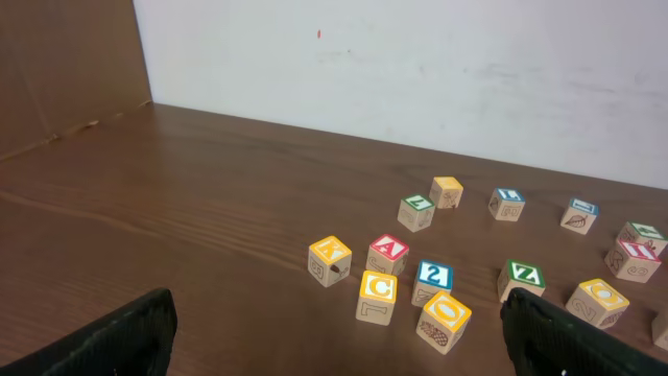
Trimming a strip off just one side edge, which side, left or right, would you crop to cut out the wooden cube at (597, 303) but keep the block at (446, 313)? Right
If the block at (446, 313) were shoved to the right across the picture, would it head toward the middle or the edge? The edge
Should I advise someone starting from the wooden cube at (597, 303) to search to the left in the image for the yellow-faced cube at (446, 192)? Yes
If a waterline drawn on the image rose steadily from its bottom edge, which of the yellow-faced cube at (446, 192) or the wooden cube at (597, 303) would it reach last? The yellow-faced cube
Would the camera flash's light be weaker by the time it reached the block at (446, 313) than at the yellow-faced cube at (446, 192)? No
